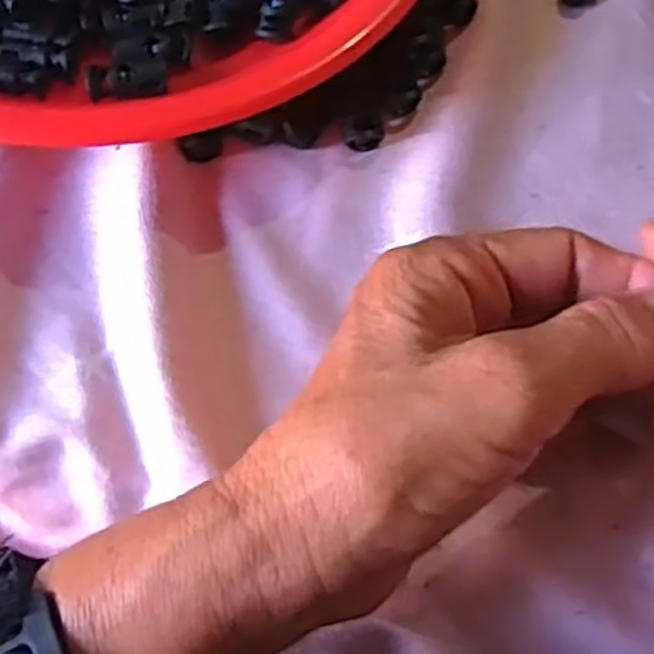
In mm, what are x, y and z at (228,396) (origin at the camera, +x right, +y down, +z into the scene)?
(-31, 21, 280)

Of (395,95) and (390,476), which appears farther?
(395,95)

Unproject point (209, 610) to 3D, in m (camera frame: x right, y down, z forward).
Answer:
(-0.026, 0.061, 0.198)

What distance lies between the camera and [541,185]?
312 mm

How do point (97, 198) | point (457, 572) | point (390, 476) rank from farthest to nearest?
1. point (97, 198)
2. point (457, 572)
3. point (390, 476)

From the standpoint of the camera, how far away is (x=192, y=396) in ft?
0.887

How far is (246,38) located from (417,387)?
0.521ft

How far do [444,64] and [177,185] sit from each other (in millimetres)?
109

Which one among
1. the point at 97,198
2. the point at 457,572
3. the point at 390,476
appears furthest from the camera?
the point at 97,198

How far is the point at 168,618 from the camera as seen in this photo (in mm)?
197

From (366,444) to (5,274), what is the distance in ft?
0.494

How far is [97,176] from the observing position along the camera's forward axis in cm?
30.1

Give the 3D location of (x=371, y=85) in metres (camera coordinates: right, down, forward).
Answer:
(0.016, -0.086, 0.308)

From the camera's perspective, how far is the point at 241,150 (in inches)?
12.17

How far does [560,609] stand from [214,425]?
111mm

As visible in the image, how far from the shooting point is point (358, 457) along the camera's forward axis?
0.196m

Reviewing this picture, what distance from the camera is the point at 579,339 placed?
210mm

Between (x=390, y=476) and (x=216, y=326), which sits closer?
(x=390, y=476)

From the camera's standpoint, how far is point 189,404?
269 mm

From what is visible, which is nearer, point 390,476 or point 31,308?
point 390,476

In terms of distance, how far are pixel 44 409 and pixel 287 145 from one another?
0.123 metres

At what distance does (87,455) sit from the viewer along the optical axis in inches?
10.65

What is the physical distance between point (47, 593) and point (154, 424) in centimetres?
8.0
